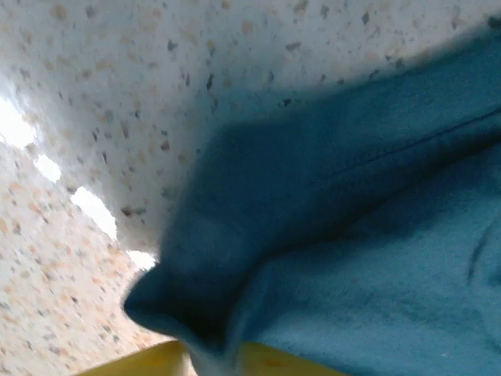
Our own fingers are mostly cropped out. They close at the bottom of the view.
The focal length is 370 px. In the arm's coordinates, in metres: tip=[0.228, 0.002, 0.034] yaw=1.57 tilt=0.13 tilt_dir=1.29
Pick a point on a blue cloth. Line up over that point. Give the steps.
Blue cloth: pixel (336, 237)
Where the gripper would land: (205, 314)
Error right in the picture ≈ 0.039 m
Error up in the picture ≈ 0.020 m
Picture right, in the arm's axes = (cos(yaw), sin(yaw)) = (cos(1.57), sin(1.57)) = (0.001, 1.000)
Picture up, in the arm's axes = (-sin(yaw), cos(yaw)) = (-1.000, 0.001)
Move = error right × picture right + error up × picture up = 0.039 × (0.001, 1.000) + 0.020 × (-1.000, 0.001) = (-0.020, 0.039) m
Target = tip + move = (0.228, 0.002) + (-0.020, 0.039) = (0.208, 0.041) m
Length of the move = √((-0.020)² + 0.039²) = 0.044 m
Lined up already (within 0.02 m)? 0.044 ≥ 0.02, so no
